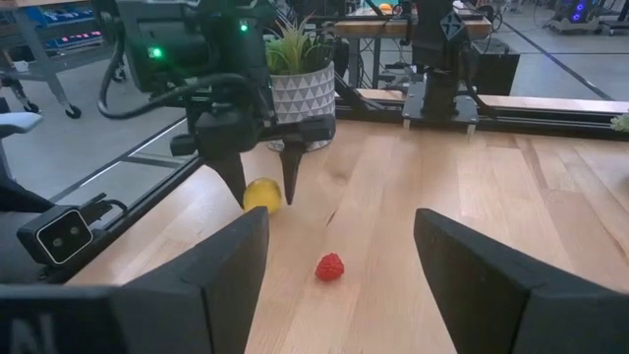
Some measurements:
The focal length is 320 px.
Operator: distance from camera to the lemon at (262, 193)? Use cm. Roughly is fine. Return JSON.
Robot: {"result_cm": 36}
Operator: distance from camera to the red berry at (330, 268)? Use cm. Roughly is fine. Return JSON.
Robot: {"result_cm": 29}
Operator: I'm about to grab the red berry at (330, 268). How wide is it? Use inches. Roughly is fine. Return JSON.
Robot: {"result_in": 1}
